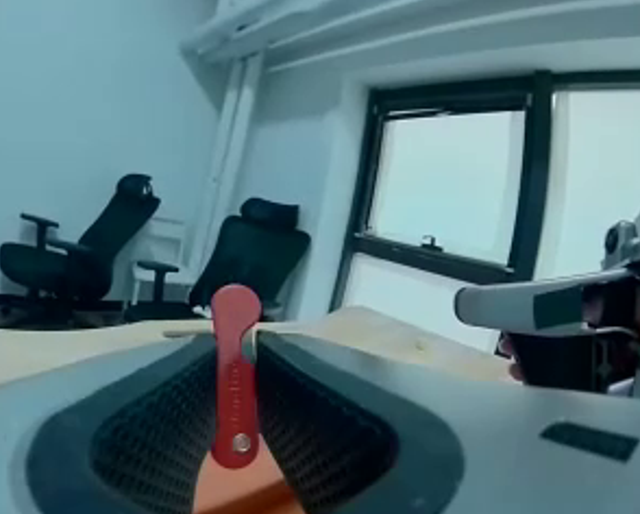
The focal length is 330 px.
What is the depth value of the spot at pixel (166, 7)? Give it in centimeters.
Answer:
The estimated depth of the spot at pixel (166, 7) from the camera is 166.9 centimeters.
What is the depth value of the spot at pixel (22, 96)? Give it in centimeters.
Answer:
The estimated depth of the spot at pixel (22, 96) from the camera is 119.1 centimeters.
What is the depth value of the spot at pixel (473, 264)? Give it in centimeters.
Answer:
The estimated depth of the spot at pixel (473, 264) from the camera is 155.3 centimeters.
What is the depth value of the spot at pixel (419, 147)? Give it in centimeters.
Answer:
The estimated depth of the spot at pixel (419, 147) from the camera is 174.9 centimeters.
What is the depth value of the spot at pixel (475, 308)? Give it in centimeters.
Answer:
The estimated depth of the spot at pixel (475, 308) from the camera is 21.0 centimeters.
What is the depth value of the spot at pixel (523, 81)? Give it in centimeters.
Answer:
The estimated depth of the spot at pixel (523, 81) from the camera is 133.0 centimeters.
